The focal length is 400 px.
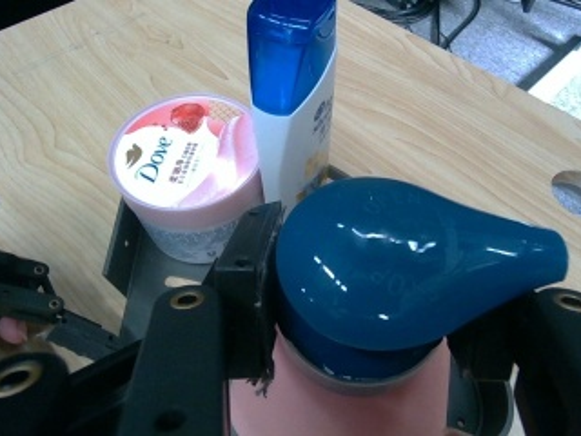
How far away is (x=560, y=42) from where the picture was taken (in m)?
1.39

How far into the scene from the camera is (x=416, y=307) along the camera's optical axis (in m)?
0.07

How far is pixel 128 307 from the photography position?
0.873 feet

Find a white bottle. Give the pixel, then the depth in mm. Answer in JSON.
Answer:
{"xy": [295, 117], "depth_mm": 177}

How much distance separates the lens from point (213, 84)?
1.277 ft

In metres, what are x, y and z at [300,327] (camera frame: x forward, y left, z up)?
(0.079, -0.002, -0.022)

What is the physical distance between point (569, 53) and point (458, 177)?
4.796 ft

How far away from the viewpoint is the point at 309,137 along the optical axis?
0.20 m

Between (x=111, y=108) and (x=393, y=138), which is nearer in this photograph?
(x=393, y=138)

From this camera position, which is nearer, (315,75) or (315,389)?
(315,389)

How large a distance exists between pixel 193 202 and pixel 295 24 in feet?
0.37

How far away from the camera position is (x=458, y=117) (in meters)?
0.36

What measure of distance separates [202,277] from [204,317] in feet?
0.70

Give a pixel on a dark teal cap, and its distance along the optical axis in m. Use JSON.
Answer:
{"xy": [402, 273], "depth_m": 0.067}

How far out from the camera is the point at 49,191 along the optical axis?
322 millimetres

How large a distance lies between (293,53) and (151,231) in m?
0.15

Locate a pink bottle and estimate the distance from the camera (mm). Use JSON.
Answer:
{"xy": [340, 400], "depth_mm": 85}

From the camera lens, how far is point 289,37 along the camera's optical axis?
157 mm

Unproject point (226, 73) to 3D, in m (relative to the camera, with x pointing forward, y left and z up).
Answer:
(0.398, 0.064, 0.144)
